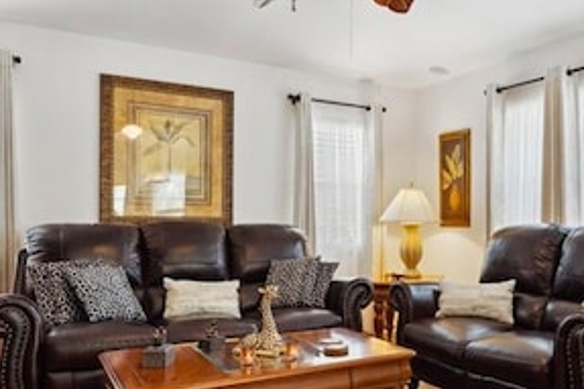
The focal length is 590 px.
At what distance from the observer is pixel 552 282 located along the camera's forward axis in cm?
340

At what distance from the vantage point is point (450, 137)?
5.44 m

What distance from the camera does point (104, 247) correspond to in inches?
162

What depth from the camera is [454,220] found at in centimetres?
530

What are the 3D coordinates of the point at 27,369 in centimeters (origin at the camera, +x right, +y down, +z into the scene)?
(-134, 93, 326)

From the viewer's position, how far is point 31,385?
3245mm

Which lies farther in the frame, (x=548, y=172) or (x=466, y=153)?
(x=466, y=153)

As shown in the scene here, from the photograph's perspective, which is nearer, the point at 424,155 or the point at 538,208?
the point at 538,208

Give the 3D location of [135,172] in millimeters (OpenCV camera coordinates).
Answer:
(-1159, -142, 4878)

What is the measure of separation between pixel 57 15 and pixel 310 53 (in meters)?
1.76

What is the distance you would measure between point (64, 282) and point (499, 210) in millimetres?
3253

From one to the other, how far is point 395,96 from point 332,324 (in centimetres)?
284

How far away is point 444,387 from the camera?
3.16 m

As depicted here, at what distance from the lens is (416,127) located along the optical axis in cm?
598

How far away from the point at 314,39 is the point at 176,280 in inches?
80.0

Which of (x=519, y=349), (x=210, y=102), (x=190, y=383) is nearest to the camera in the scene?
(x=190, y=383)

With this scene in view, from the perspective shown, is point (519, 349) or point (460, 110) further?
point (460, 110)

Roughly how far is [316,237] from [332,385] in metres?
2.87

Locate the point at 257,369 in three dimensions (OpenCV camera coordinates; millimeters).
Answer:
(-136, 736, 2446)

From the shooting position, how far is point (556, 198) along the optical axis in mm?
4127

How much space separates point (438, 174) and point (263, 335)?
3.35 metres

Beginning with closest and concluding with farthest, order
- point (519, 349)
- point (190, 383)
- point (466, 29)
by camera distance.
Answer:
point (190, 383) → point (519, 349) → point (466, 29)

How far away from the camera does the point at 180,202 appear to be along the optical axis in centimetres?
498
